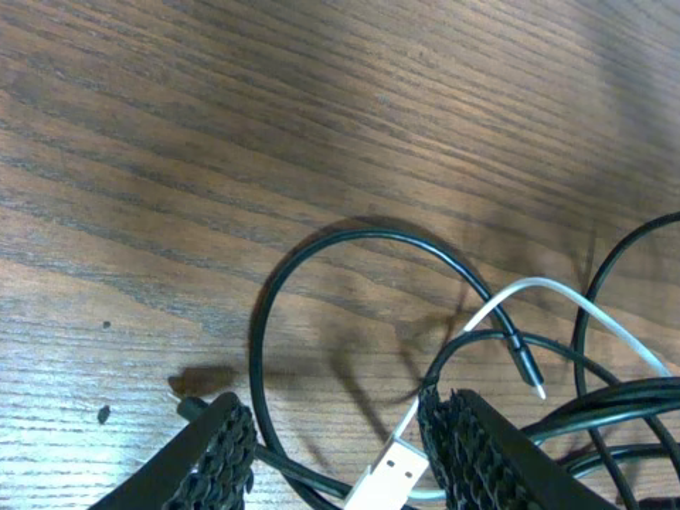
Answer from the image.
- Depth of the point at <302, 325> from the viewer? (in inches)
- Approx. 7.1 in.
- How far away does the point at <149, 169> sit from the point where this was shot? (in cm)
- Approx. 16.0 cm.
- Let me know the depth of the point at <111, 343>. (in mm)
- Approx. 155 mm.
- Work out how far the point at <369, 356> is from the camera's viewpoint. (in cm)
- Approx. 19.1 cm.
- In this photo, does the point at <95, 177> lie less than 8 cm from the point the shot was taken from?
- No.
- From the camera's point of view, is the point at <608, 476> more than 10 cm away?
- Yes.
